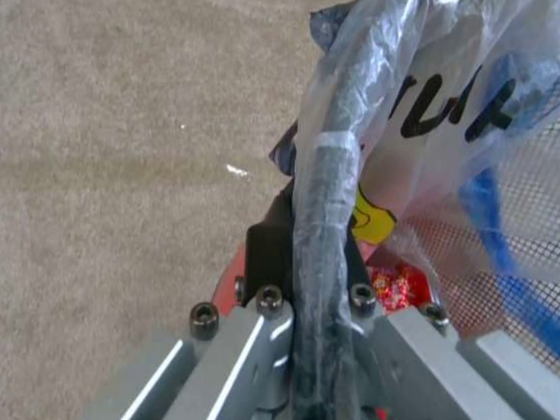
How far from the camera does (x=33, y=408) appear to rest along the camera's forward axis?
13.05 inches

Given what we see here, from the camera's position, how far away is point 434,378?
69 millimetres

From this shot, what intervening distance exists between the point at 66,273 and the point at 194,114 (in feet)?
0.886

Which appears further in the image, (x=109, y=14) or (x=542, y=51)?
(x=109, y=14)

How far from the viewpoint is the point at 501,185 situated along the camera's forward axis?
0.201 metres

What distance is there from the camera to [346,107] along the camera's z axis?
0.106m

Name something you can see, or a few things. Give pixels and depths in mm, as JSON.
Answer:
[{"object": "crinkly bag", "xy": [427, 78], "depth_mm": 136}]

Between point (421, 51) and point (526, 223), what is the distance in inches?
4.98

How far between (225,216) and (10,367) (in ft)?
0.938

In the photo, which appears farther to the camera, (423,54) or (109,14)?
(109,14)

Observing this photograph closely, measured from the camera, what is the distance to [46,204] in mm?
419

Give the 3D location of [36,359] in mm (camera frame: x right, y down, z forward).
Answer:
(-273, 126, 349)

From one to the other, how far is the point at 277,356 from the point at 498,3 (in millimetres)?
124

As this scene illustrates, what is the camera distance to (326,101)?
10.8 centimetres

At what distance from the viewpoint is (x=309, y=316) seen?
0.307 ft

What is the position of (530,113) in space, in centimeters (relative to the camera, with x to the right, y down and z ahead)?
(12.1, -3.5, 16.4)

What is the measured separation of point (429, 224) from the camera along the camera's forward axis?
0.216m

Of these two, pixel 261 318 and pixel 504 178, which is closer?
pixel 261 318
